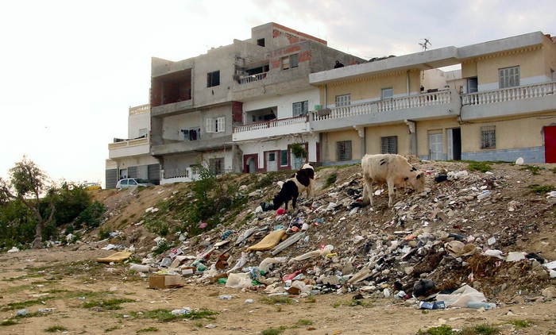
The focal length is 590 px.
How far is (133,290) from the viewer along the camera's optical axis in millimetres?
12797

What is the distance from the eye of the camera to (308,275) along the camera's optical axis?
1253cm

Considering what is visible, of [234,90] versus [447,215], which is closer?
[447,215]

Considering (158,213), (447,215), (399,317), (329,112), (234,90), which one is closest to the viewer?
(399,317)

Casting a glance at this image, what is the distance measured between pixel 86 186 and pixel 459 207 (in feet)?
79.7

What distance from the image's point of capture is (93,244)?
23.9m

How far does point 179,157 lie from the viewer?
41.2 m

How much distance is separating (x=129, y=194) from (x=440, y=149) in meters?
16.5

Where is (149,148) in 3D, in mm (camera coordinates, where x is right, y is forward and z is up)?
(-9249, 42406, 1403)

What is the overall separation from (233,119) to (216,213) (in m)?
15.5

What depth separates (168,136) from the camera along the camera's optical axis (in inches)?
1684

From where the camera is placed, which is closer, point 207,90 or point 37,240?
point 37,240

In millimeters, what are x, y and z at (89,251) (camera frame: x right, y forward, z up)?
(-7066, 22031, -3139)

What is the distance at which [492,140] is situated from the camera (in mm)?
25469

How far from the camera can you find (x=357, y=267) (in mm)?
12125

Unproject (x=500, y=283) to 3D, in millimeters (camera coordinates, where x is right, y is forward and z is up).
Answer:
(3622, 9562, -1892)

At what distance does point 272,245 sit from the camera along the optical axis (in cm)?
1488

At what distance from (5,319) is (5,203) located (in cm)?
2057

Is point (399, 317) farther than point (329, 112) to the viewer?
No

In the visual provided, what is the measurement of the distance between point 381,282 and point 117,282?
684 centimetres

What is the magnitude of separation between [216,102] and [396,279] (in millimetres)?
27729

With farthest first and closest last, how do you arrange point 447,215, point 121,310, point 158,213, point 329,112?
point 329,112 → point 158,213 → point 447,215 → point 121,310

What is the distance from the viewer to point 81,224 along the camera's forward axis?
28.5m
